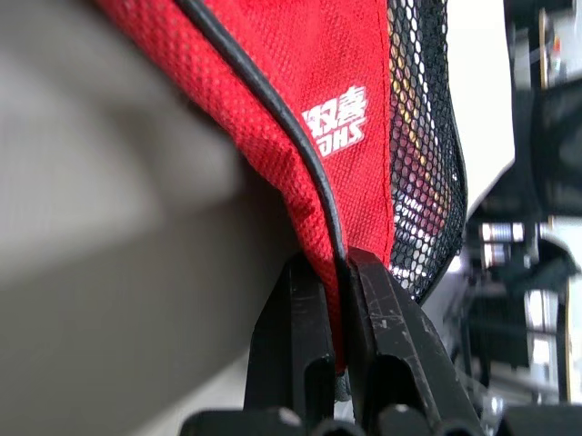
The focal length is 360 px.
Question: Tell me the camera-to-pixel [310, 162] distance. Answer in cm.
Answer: 6.9 cm

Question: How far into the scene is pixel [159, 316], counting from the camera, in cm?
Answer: 8.0 cm

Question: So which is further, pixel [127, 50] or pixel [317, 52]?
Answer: pixel [317, 52]

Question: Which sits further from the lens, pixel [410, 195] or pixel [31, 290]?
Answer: pixel [410, 195]

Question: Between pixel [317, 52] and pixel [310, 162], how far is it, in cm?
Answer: 4.3 cm

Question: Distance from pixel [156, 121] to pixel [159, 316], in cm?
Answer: 4.3 cm

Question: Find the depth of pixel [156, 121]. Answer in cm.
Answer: 7.7 cm

